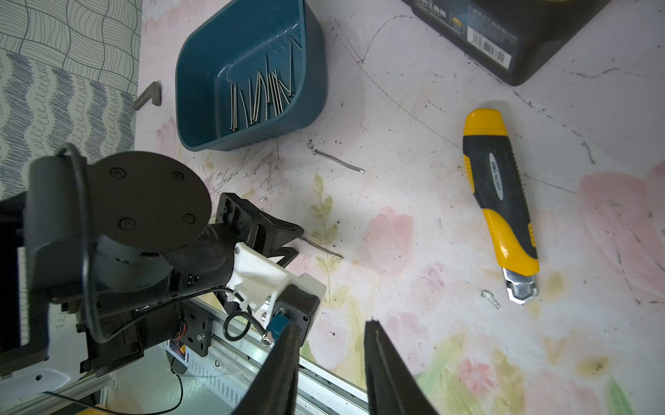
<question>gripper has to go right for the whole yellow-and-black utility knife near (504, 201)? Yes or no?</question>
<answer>Yes.</answer>
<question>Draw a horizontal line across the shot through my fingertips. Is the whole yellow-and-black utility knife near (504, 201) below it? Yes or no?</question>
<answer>No.</answer>
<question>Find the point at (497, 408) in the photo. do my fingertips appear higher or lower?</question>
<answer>In the photo, the fingertips appear higher than the point at (497, 408).</answer>
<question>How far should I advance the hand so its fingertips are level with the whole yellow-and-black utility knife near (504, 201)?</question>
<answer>I'd say 0.110 m.</answer>
